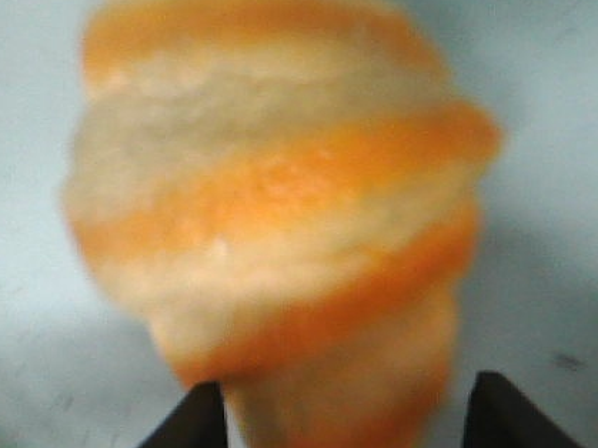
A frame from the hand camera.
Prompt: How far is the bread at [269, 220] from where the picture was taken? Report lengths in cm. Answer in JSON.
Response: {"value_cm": 11.7}

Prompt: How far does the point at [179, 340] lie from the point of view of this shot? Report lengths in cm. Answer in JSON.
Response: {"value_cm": 12.7}

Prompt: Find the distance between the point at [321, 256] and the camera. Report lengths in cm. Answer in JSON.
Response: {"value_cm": 11.9}

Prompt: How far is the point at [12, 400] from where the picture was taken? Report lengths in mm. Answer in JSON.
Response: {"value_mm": 152}

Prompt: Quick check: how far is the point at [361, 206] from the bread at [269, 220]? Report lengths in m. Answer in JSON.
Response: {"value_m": 0.016}

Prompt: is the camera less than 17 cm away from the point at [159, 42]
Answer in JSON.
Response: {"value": true}

